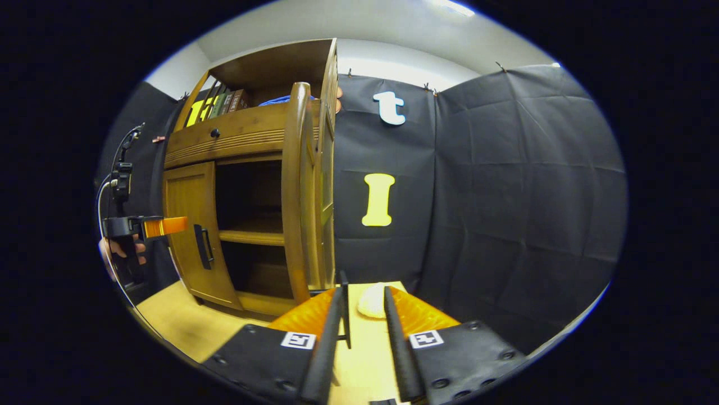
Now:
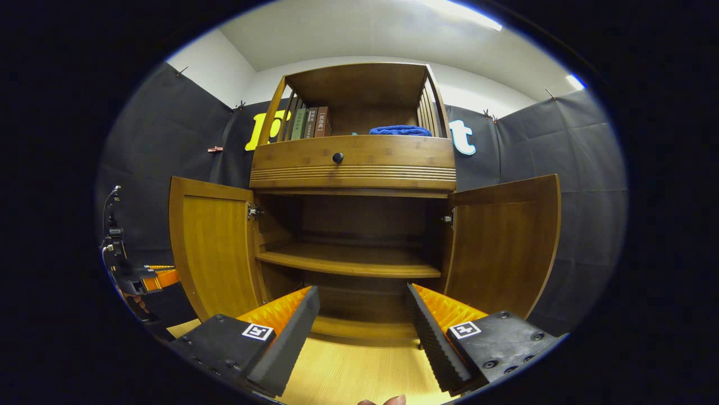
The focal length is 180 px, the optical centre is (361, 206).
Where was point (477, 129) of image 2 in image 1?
[411, 101]
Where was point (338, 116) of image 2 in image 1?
[260, 96]
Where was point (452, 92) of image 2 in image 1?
[395, 68]
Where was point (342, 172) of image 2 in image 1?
[219, 145]
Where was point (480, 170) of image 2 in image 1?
[410, 140]
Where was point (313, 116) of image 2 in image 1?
[229, 99]
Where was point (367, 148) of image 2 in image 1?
[240, 121]
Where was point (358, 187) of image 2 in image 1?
[227, 156]
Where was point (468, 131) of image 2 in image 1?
[399, 102]
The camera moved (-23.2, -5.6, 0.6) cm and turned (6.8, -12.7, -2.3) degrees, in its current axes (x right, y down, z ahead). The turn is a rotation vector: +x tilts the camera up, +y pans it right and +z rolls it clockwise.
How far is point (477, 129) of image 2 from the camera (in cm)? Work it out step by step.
Match in image 1: (411, 101)
Lens distortion: too large to triangulate
Depth ≈ 97.8 cm
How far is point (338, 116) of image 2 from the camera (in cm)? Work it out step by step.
Match in image 1: (260, 96)
Lens distortion: too large to triangulate
Depth ≈ 84.2 cm
